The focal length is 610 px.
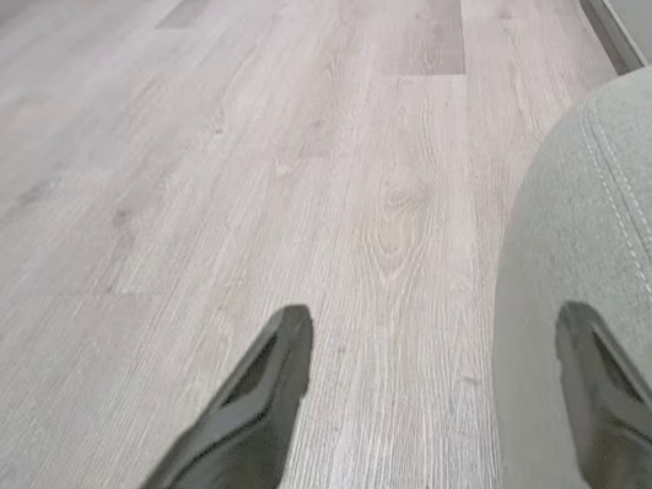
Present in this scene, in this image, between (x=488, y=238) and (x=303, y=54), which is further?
(x=303, y=54)

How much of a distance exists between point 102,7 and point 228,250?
119.0 centimetres

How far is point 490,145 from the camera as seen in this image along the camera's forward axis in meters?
0.956

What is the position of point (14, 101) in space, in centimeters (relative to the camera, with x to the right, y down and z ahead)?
(-60.3, -28.2, 130.4)

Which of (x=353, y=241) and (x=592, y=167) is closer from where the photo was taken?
(x=592, y=167)

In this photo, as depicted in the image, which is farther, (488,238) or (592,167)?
(488,238)

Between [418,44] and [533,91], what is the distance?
0.330 m

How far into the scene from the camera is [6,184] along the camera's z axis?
1.049 metres

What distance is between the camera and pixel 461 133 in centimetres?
99.3

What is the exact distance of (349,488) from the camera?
21.65 inches

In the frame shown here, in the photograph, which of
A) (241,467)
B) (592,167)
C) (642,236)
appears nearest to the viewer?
(241,467)

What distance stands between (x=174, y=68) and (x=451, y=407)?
3.349ft

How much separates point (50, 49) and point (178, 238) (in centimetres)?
89.2

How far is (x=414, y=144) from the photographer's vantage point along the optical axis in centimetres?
98.6

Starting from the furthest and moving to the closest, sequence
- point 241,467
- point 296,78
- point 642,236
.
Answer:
point 296,78 > point 642,236 > point 241,467

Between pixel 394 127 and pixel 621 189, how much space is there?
79.2 cm

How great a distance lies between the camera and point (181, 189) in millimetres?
970

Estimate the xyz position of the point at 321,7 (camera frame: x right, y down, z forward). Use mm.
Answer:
(-10, -597, 1554)

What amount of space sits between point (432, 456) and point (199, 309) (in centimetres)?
33.5

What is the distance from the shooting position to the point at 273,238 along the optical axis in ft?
2.766

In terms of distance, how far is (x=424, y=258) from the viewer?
76.5cm

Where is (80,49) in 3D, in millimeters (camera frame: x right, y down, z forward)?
(-554, -447, 1496)

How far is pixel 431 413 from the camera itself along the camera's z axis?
0.591 m
